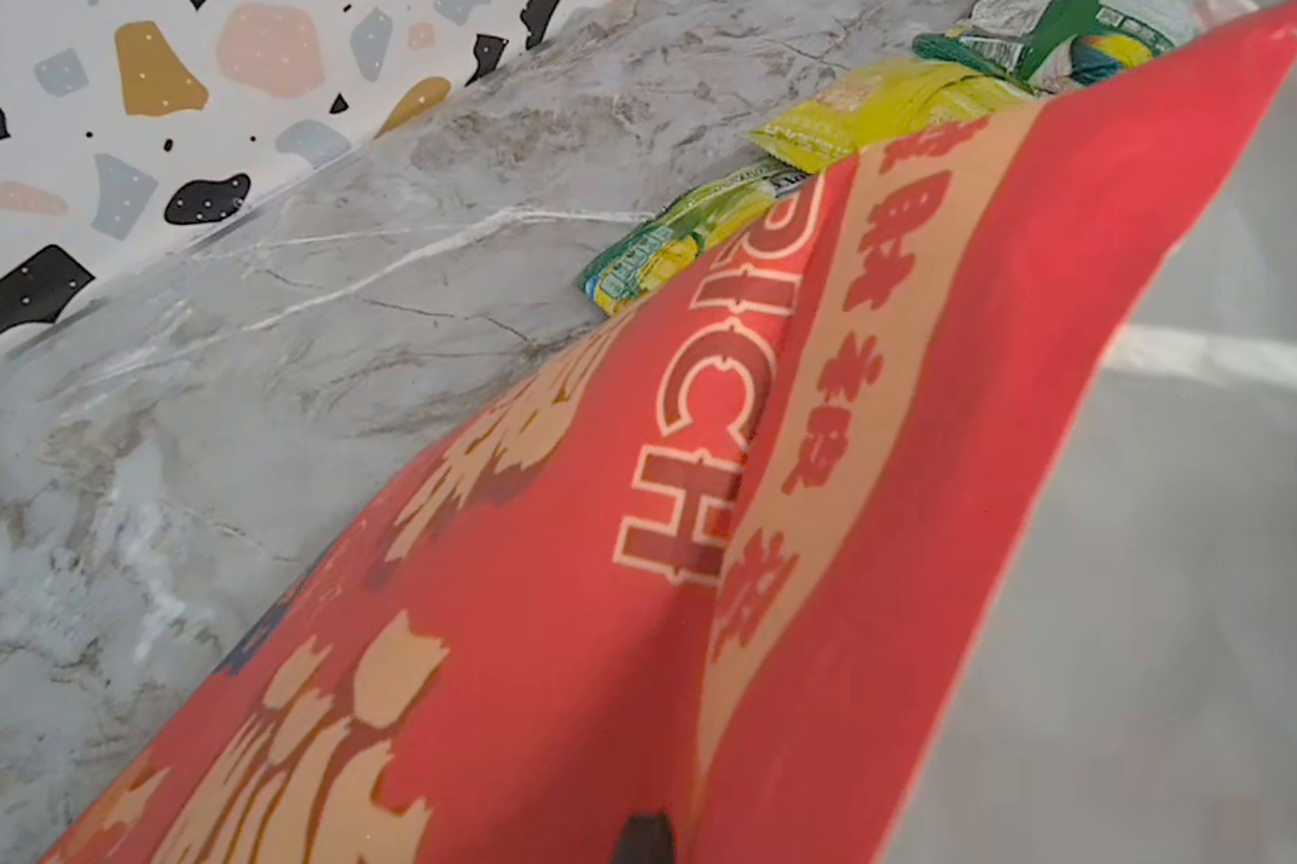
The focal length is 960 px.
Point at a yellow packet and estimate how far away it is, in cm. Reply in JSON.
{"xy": [899, 96], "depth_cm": 46.0}
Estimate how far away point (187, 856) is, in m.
0.15
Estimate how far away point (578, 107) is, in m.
0.57
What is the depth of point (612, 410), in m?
0.14
